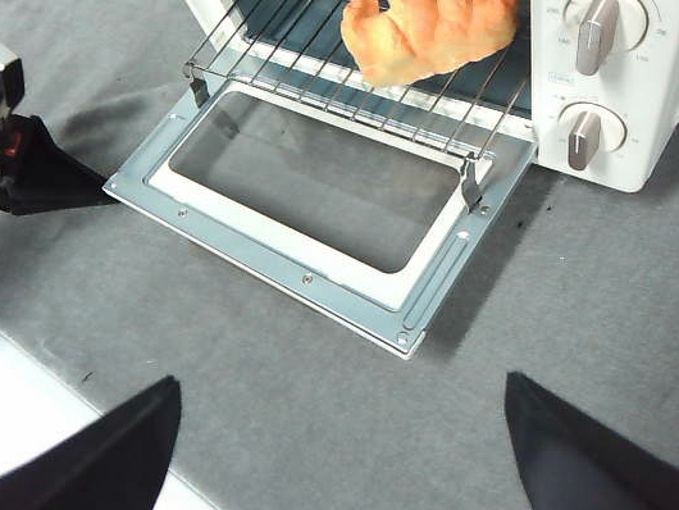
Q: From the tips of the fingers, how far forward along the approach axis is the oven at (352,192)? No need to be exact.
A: 0.33 m from the fingertips.
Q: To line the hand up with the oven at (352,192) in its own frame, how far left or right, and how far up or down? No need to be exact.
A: Aligning the claw with the oven at (352,192) in the gripper's frame takes 0.01 m to the right and 0.05 m down.
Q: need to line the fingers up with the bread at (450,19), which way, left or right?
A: Right, as far as I can tell.
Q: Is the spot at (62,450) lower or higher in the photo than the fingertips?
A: In the photo, the spot at (62,450) appears lower than the fingertips.
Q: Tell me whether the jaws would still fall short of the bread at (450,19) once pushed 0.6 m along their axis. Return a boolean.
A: false
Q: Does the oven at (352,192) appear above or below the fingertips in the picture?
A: In the picture, the oven at (352,192) is above the fingertips.
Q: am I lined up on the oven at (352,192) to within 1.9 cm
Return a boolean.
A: false
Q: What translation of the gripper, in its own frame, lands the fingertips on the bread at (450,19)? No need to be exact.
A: It's 0.06 m to the right, 0.08 m up and 0.26 m forward in the gripper's frame.
